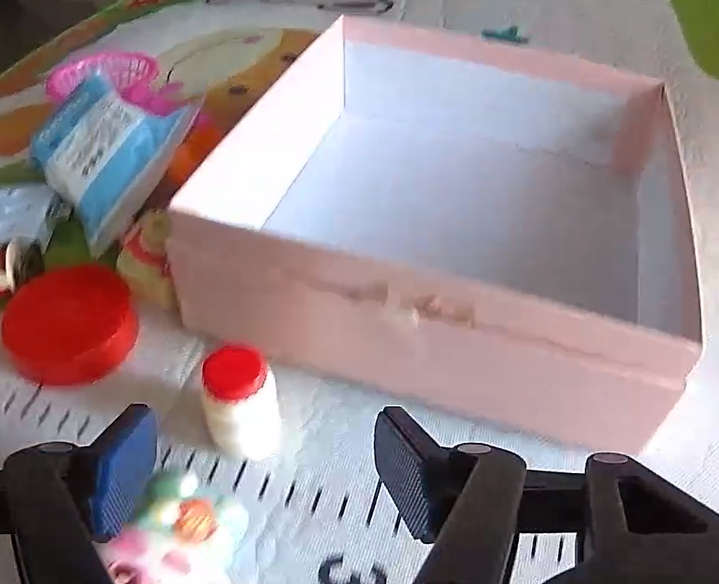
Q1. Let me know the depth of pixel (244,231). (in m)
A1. around 0.212 metres

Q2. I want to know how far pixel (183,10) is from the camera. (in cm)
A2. around 59.5 centimetres

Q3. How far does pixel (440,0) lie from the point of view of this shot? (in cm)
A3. around 55.9 centimetres

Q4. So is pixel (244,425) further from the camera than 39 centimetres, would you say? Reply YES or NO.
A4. NO

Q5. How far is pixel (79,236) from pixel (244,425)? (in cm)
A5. around 17.0 centimetres

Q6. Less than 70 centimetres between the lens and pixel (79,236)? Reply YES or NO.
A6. YES

